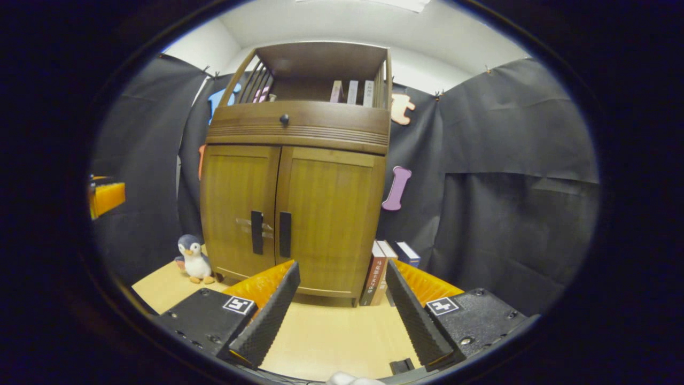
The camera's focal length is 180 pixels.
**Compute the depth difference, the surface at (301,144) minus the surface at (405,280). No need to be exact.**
Approximately 309 mm.

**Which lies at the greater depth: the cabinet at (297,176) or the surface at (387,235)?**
The surface at (387,235).

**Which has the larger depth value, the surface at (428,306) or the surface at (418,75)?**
The surface at (418,75).

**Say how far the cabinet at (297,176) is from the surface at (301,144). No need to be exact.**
Approximately 97 mm.

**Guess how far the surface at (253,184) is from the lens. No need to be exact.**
Approximately 426 mm.

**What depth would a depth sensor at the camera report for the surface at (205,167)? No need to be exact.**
Approximately 402 mm.

